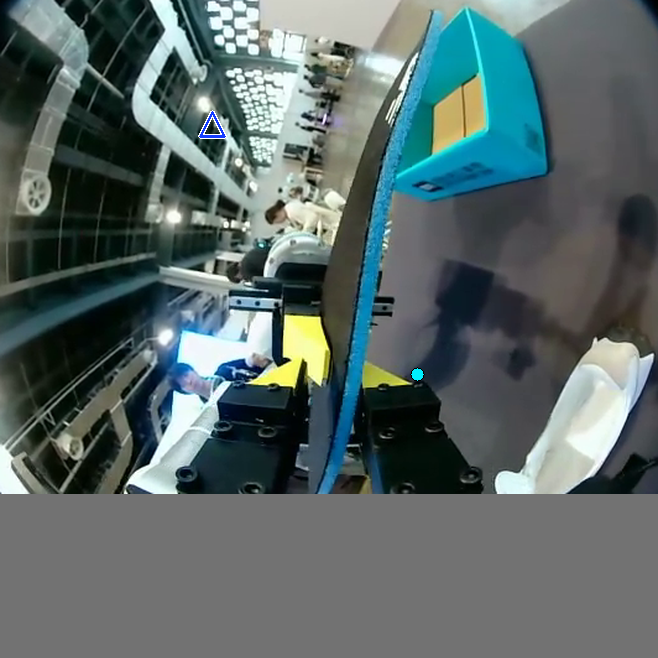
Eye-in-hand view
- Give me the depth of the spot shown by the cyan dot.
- Around 53 cm.
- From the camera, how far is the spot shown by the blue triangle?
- Around 673 cm.
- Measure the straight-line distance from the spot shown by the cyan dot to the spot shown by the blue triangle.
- Around 827 cm.
